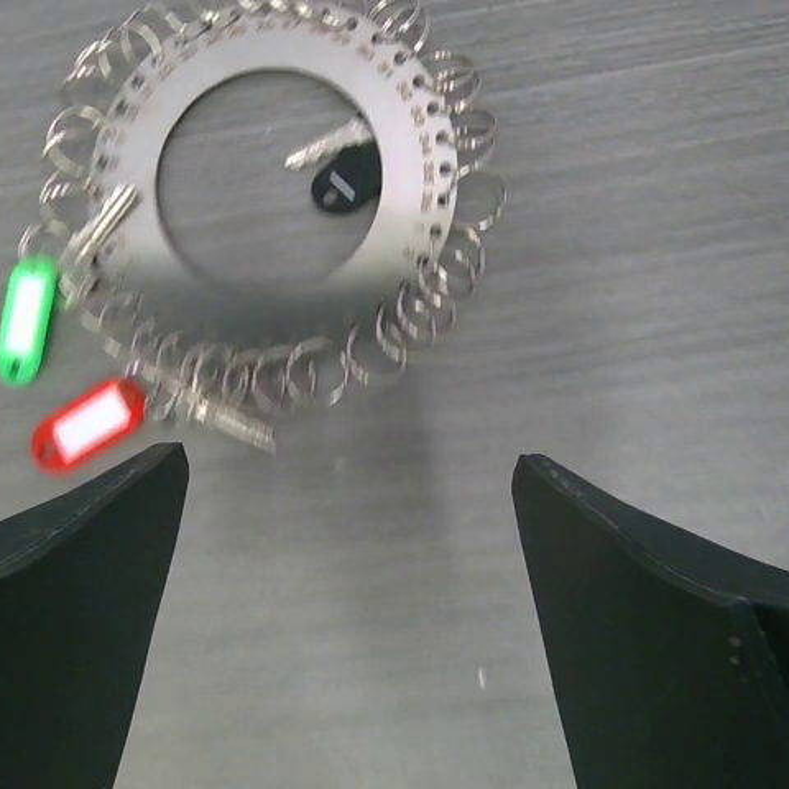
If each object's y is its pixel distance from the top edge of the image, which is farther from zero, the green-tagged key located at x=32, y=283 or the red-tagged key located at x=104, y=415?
the red-tagged key
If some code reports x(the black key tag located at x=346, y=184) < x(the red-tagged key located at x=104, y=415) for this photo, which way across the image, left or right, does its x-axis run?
left
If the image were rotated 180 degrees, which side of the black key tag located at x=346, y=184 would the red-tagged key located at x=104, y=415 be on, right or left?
right
